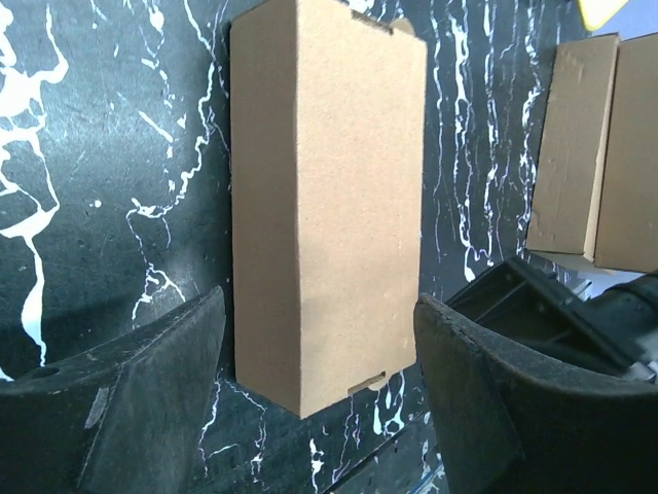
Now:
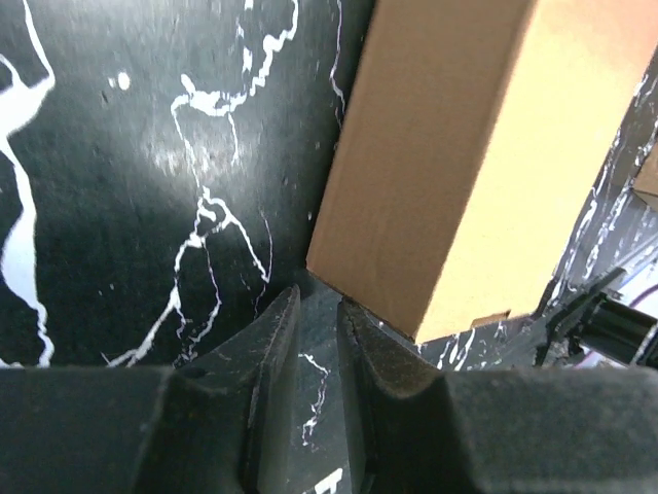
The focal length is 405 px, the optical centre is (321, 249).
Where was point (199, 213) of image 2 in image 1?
[147, 279]
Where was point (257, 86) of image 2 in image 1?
[179, 199]
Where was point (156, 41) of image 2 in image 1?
[116, 181]
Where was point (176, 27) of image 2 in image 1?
[127, 172]
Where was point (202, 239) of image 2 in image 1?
[150, 297]
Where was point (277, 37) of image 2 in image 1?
[189, 171]
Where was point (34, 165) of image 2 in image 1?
[45, 253]
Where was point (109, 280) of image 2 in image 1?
[87, 326]
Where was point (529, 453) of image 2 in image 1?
on the gripper
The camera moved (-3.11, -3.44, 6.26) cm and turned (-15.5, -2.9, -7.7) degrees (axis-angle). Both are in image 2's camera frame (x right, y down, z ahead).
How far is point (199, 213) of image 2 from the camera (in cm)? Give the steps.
Match in image 1: (147, 279)
Lens distortion: small
With the camera's turn undone = (147, 279) rotated by (15.5, 2.9, 7.7) degrees = (172, 147)
Shift in y = 147 - 213 = -66 px
Pixels from centre = 147 - 249 = -102 px
Depth = (focal length * move down - pixels from centre * move ahead) / shift = (405 * (-3.44) - (-102) * 6.26) / (-66) = (-1393.2 - (-638.52)) / (-66) = -754.68 / (-66) = 11.4 cm
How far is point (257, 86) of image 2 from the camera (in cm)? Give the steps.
Match in image 1: (179, 199)
Lens distortion: small
With the camera's turn undone = (179, 199) rotated by (15.5, 2.9, 7.7) degrees = (207, 64)
Shift in x = 207 - 257 = -50 px
Pixels from centre = 207 - 321 = -114 px
Depth = (focal length * move right - pixels from centre * move ahead) / shift = (405 * (-3.11) - (-114) * 6.26) / (-50) = (-1259.55 - (-713.64)) / (-50) = -545.91 / (-50) = 10.9 cm
